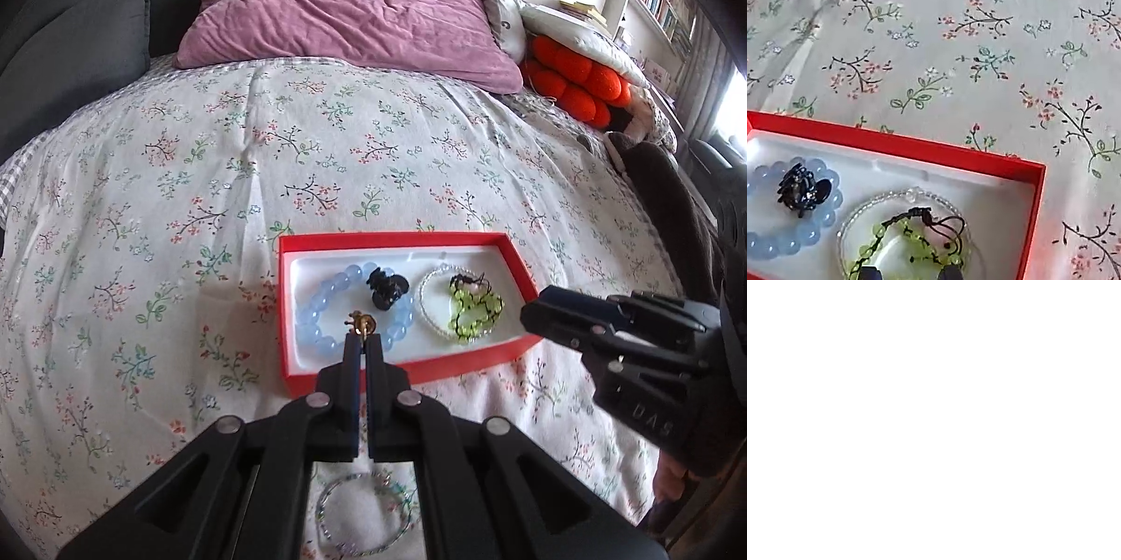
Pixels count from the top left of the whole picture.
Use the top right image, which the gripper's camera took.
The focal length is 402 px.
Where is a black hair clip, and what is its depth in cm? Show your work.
Pixel: (801, 189)
Edge pixels: (784, 175), (821, 203)
Size in the image = sqrt((821 - 784)^2 + (203 - 175)^2) = 46 px
Actual size ≈ 2.4 cm
Depth = focal length * actual size / size in the image = 402 * 2.4 / 46 = 21.0 cm
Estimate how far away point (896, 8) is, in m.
0.33
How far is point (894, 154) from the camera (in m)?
0.21
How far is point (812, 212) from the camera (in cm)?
19.8
